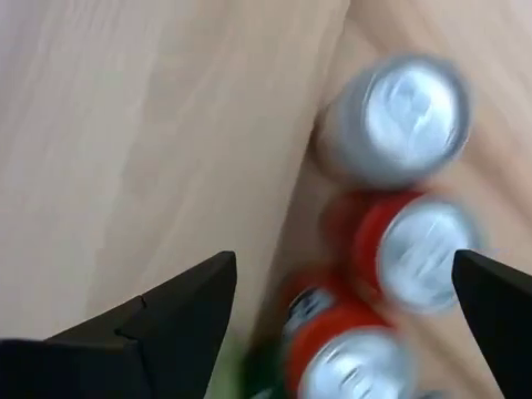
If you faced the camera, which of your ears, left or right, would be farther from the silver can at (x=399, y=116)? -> Right
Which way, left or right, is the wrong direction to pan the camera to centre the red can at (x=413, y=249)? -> Left
